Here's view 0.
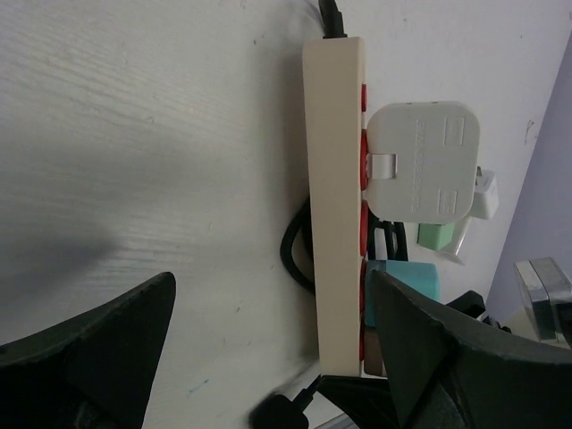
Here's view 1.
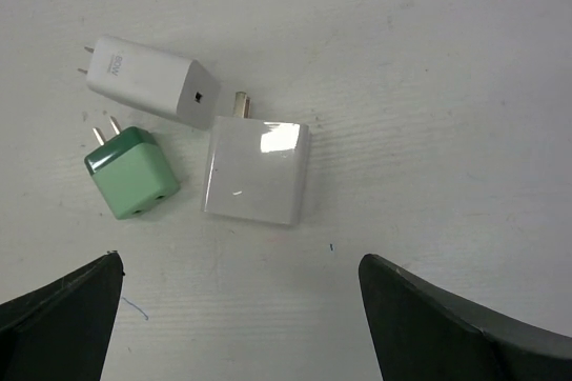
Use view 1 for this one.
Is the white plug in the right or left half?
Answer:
left
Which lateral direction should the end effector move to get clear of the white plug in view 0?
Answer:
left
